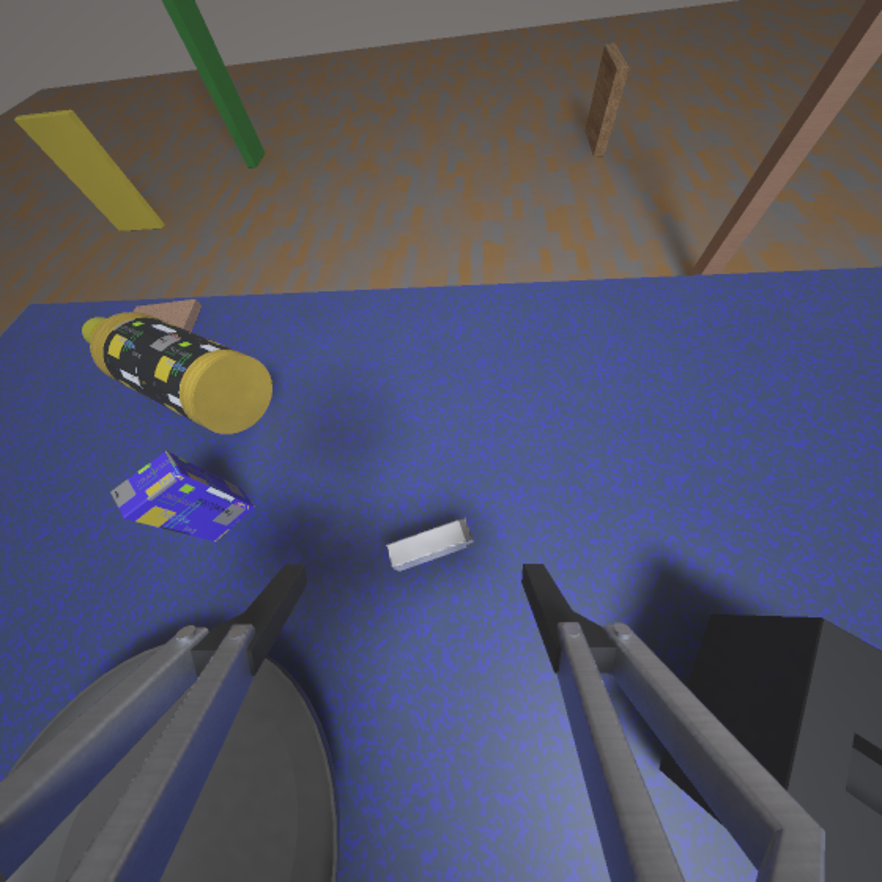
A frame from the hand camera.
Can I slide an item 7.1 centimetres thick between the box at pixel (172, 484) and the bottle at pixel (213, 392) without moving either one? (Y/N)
N

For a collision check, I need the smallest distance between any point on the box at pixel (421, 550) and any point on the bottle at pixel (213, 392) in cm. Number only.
16.8

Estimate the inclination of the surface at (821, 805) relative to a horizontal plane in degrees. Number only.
0

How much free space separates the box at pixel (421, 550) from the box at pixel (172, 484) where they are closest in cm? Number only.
11.6

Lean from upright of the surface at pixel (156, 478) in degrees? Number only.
89

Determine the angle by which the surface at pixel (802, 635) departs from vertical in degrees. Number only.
0

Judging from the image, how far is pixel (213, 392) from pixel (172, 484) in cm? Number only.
8.3

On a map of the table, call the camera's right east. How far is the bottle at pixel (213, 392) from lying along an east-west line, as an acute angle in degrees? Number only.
27

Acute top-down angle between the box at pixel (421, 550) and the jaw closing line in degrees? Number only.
18

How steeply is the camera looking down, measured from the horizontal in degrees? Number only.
62

